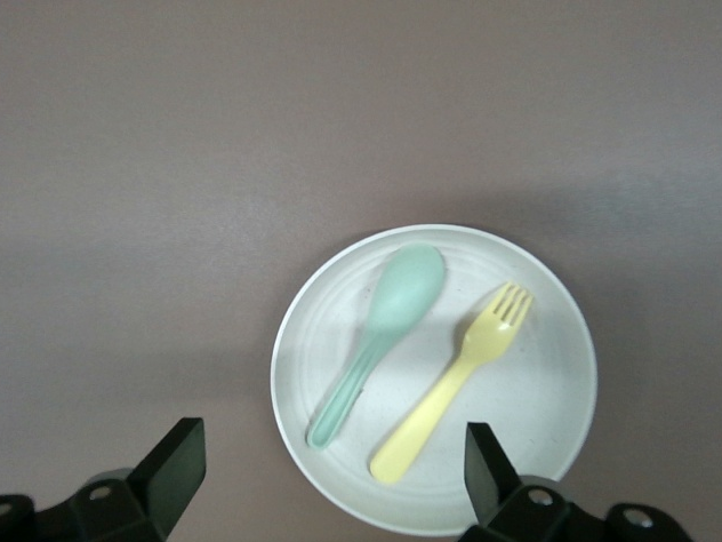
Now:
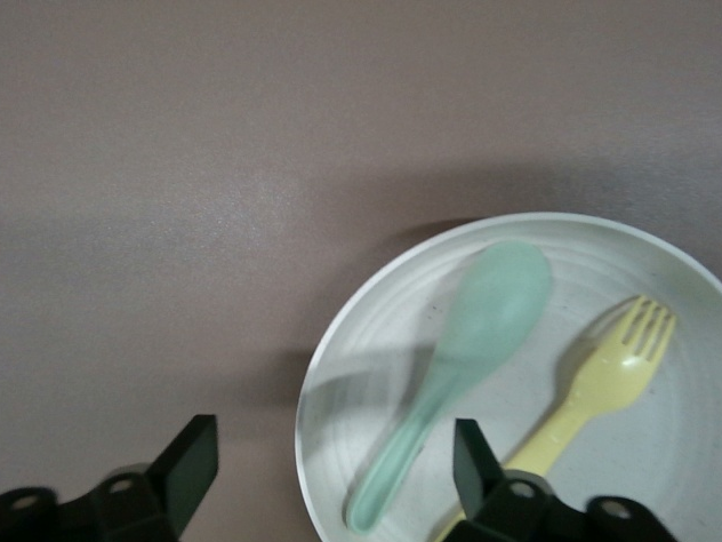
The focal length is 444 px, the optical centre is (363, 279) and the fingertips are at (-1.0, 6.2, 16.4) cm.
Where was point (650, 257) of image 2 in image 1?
[510, 256]
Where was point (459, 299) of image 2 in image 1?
[383, 284]
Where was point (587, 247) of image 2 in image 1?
[470, 248]
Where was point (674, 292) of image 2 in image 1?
[528, 279]
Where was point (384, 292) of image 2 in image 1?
[331, 279]
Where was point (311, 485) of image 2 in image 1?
[283, 419]
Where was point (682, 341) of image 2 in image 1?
[538, 313]
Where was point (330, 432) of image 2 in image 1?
[297, 379]
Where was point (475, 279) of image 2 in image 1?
[394, 270]
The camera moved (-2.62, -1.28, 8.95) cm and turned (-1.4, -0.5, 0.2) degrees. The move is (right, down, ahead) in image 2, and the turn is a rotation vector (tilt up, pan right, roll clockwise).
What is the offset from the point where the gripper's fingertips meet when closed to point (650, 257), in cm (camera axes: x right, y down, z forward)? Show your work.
Same point in image 1: (510, 256)
Lens distortion: small
With the camera's turn undone = (510, 256) rotated by (1.4, 0.5, -0.2) degrees = (514, 244)
Shift in x = 514 - 650 = -136 px
Pixels from centre = 514 - 363 = 151 px
Depth = (focal length · move right - pixels from centre · move ahead) / shift = (444 · (-2.62) - 151 · 8.95) / (-136) = (-1163.28 - 1351.45) / (-136) = -2514.73 / (-136) = 18.5 cm
Right of the camera = (x - centre x) · depth / focal length = (650 - 363) · 18.5 / 444 = 12.0 cm
Down from the camera = (y - centre y) · depth / focal length = (257 - 279) · 18.5 / 444 = -0.9 cm
From the fingertips = (right, down, depth) - fingertips = (12.0, -0.9, 18.5) - (-1.0, 6.2, 16.4) = (13.0, -7.1, 2.1) cm
Between the fingers? no
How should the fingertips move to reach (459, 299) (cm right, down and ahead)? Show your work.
Same point in image 1: (383, 284)
Lens distortion: small
With the camera's turn undone = (383, 284) rotated by (1.4, 0.5, -0.2) degrees = (387, 273)
Shift in x = 387 - 459 = -72 px
Pixels from centre = 387 - 363 = 24 px
Depth = (focal length · move right - pixels from centre · move ahead) / shift = (444 · (-2.62) - 24 · 8.95) / (-72) = (-1163.28 - 214.8) / (-72) = -1378.08 / (-72) = 19.1 cm
Right of the camera = (x - centre x) · depth / focal length = (459 - 363) · 19.1 / 444 = 4.1 cm
Down from the camera = (y - centre y) · depth / focal length = (299 - 279) · 19.1 / 444 = 0.9 cm
From the fingertips = (right, down, depth) - fingertips = (4.1, 0.9, 19.1) - (-1.0, 6.2, 16.4) = (5.1, -5.3, 2.7) cm
Between the fingers? no
